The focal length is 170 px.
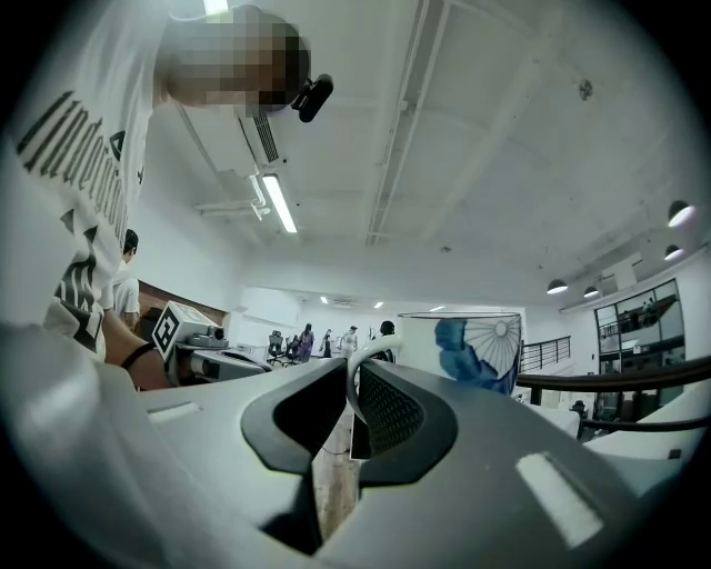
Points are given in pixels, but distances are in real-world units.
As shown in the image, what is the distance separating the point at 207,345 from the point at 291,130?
2420 mm

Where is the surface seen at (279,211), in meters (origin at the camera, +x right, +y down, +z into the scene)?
(-1.106, -0.960, 2.178)

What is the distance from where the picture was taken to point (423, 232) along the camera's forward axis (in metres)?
3.385

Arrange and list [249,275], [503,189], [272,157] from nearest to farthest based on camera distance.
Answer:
1. [272,157]
2. [503,189]
3. [249,275]

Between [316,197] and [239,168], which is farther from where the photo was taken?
[316,197]

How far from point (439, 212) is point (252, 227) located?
372.3 centimetres

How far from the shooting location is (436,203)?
8.705 ft

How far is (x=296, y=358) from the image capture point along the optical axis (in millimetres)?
5240

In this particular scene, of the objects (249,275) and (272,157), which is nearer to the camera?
(272,157)

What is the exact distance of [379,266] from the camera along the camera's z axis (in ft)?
12.293

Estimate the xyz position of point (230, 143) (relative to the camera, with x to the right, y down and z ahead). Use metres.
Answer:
(-1.206, -1.290, 1.106)

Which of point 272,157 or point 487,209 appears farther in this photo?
point 487,209

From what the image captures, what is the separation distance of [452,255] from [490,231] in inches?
41.33

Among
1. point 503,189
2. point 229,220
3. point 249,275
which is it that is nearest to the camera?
point 503,189

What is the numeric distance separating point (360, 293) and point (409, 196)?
215.3 cm

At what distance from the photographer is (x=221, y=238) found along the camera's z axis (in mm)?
2664

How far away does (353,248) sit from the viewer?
3805 millimetres

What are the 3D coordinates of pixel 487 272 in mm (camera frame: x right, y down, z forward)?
(3411, -160, 3751)

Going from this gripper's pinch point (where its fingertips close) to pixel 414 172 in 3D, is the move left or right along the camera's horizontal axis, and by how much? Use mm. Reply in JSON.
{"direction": "right", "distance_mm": 856}

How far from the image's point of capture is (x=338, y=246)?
380.2cm

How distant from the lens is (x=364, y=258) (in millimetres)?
3769

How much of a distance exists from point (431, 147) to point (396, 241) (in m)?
2.266

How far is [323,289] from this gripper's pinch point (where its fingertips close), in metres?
3.554

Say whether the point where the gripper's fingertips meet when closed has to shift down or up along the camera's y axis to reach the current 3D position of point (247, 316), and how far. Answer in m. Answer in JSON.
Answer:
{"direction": "down", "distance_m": 0.883}

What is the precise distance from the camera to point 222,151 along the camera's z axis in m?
1.159

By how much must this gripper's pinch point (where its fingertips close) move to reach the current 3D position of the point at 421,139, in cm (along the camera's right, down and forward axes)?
(81.7, -180.1, 155.8)

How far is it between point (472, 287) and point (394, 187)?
10.390 feet
